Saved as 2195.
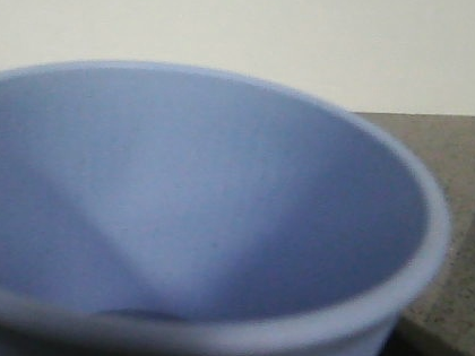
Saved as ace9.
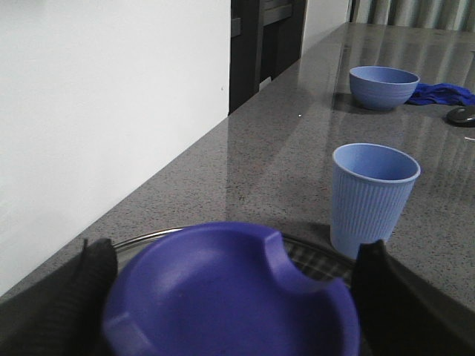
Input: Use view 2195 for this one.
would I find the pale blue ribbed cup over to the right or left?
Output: left
